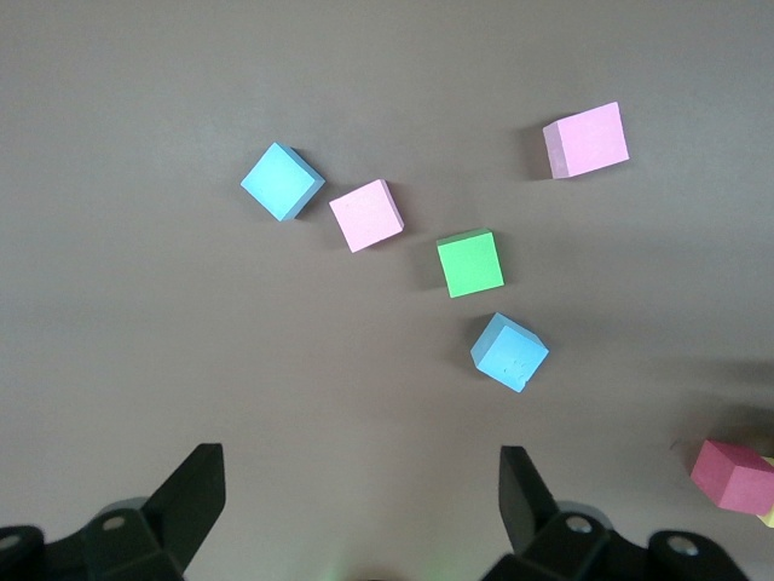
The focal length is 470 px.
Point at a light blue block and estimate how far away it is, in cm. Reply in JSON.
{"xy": [283, 182], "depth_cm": 50.6}
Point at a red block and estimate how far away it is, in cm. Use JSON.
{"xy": [729, 472], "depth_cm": 55.6}
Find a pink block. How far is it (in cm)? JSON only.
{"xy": [584, 142], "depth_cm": 48.0}
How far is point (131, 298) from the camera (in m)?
0.609
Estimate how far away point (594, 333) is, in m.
0.585
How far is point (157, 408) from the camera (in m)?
0.644
